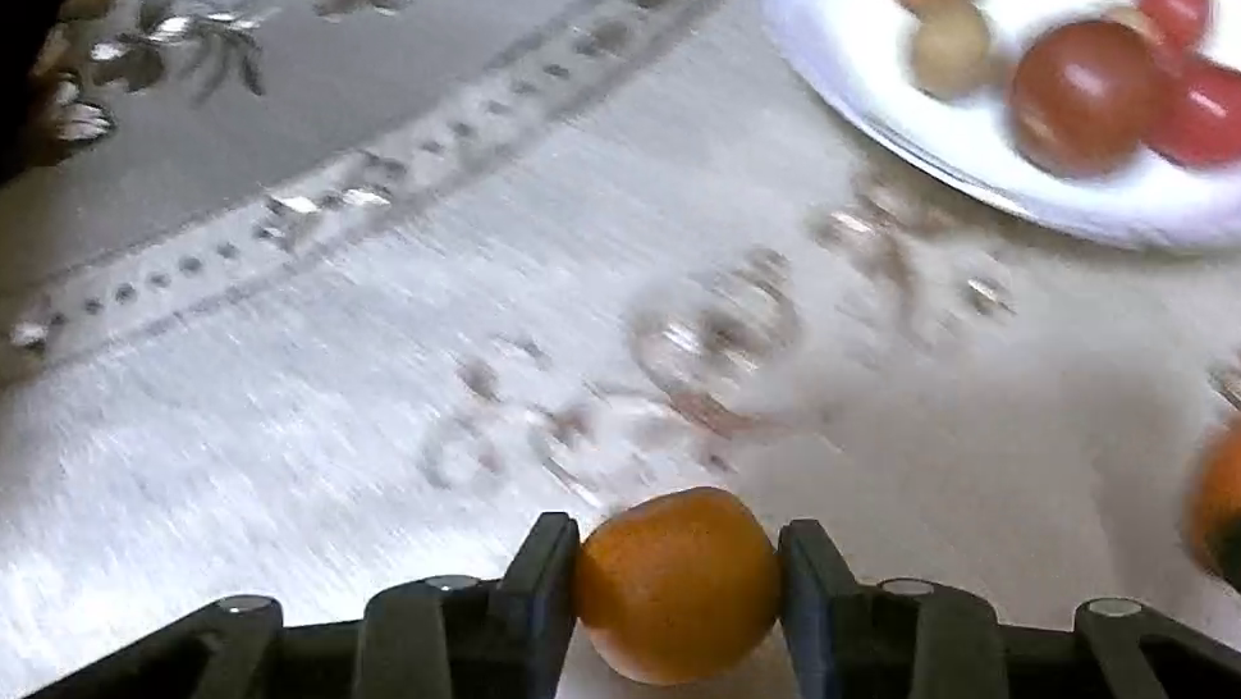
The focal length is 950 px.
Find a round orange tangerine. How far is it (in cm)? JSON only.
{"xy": [678, 585], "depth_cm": 12.9}
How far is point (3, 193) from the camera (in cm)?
24.5
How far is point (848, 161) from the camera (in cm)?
24.2
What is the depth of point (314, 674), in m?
0.09
